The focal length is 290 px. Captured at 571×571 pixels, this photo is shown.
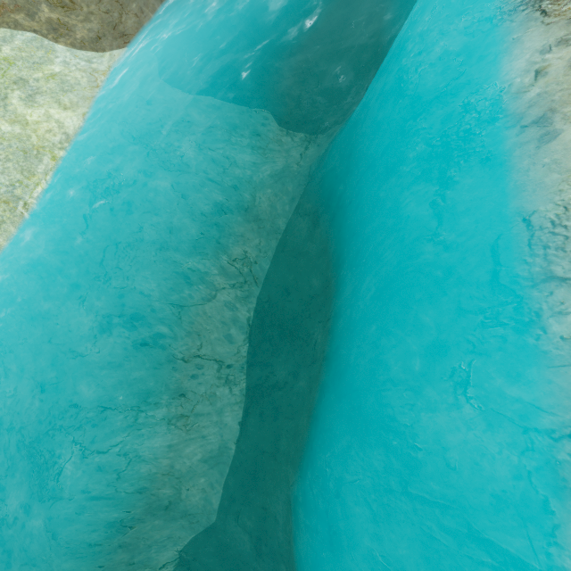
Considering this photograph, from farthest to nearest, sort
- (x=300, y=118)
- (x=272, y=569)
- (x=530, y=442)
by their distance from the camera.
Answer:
(x=300, y=118) → (x=272, y=569) → (x=530, y=442)

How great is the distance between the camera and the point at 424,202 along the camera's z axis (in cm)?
489

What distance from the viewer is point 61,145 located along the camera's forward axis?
1025 centimetres

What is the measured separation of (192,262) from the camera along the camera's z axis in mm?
10680

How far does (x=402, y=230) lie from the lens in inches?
202

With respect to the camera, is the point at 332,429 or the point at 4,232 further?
the point at 4,232

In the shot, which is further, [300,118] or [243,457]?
[300,118]

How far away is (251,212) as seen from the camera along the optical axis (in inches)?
458

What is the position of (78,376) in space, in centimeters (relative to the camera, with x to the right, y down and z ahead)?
(-656, 289, 903)

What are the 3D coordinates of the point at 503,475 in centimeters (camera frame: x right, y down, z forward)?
(242, 211, 317)

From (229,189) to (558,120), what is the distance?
9.62m

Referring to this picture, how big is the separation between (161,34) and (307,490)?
16591mm

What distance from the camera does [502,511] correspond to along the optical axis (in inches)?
122

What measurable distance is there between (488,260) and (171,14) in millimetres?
15231

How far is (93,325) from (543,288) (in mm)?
11274

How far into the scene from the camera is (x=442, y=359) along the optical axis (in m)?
3.99

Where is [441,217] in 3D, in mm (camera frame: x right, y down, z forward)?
(2505, -1098, 4594)

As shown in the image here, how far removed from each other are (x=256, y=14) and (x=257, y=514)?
802 inches

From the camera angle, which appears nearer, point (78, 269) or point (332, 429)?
point (332, 429)

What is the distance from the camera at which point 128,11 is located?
1148 centimetres

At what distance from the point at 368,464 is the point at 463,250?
140 inches

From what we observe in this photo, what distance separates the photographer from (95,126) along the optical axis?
10516 millimetres

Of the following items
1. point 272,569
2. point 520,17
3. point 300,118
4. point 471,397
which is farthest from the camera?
point 300,118
